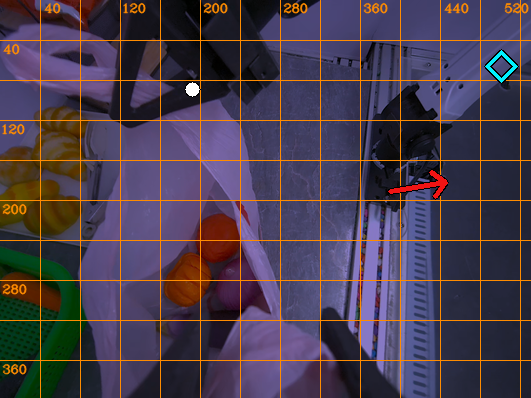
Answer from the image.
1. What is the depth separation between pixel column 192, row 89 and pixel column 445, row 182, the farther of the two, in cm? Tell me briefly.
30 cm more distance.
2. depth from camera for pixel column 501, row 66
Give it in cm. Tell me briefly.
Roughly 26 cm from the viewpoint.
